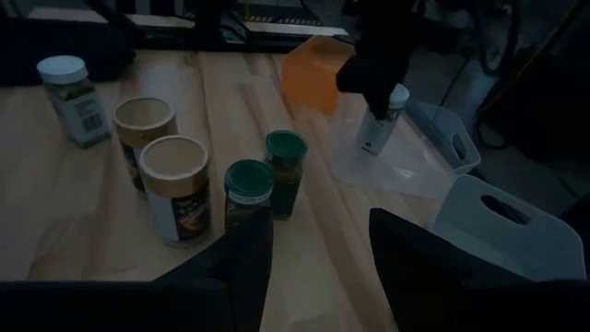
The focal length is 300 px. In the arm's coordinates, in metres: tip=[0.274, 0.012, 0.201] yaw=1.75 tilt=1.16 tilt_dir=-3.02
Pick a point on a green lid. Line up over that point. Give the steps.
Green lid: at (249, 174)
Where the gripper would land: below the picture
Error right in the picture ≈ -0.040 m
Error up in the picture ≈ 0.123 m
Picture right, in the arm's axes = (cos(yaw), sin(yaw)) = (cos(1.75), sin(1.75)) = (-0.178, 0.984)
Picture up, in the arm's axes = (-sin(yaw), cos(yaw)) = (-0.984, -0.178)
Move = error right * picture right + error up * picture up = -0.040 * (-0.178, 0.984) + 0.123 * (-0.984, -0.178) = (-0.114, -0.061) m
Target = tip + move = (0.274, 0.012) + (-0.114, -0.061) = (0.160, -0.049) m
Distance to move = sqrt((-0.114)^2 + (-0.061)^2) = 0.129 m
Lined up already (within 0.02 m)? 0.129 >= 0.02, so no
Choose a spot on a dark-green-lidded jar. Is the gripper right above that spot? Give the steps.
Dark-green-lidded jar: at (286, 142)
Where the gripper would land: below the picture
Error right in the picture ≈ -0.008 m
Error up in the picture ≈ 0.176 m
Picture right, in the arm's axes = (cos(yaw), sin(yaw)) = (cos(1.75), sin(1.75)) = (-0.178, 0.984)
Picture up, in the arm's axes = (-sin(yaw), cos(yaw)) = (-0.984, -0.178)
Move = error right * picture right + error up * picture up = -0.008 * (-0.178, 0.984) + 0.176 * (-0.984, -0.178) = (-0.172, -0.039) m
Target = tip + move = (0.274, 0.012) + (-0.172, -0.039) = (0.102, -0.027) m
Distance to move = sqrt((-0.172)^2 + (-0.039)^2) = 0.176 m
Lined up (within 0.02 m)? 0.176 >= 0.02, so no
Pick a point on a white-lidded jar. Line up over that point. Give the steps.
White-lidded jar: at (70, 88)
Where the gripper would land: below the picture
Error right in the picture ≈ -0.261 m
Error up in the picture ≈ 0.243 m
Picture right, in the arm's axes = (cos(yaw), sin(yaw)) = (cos(1.75), sin(1.75)) = (-0.178, 0.984)
Picture up, in the arm's axes = (-sin(yaw), cos(yaw)) = (-0.984, -0.178)
Move = error right * picture right + error up * picture up = -0.261 * (-0.178, 0.984) + 0.243 * (-0.984, -0.178) = (-0.193, -0.300) m
Target = tip + move = (0.274, 0.012) + (-0.193, -0.300) = (0.081, -0.288) m
Distance to move = sqrt((-0.193)^2 + (-0.300)^2) = 0.357 m
Lined up already (within 0.02 m)? 0.357 >= 0.02, so no
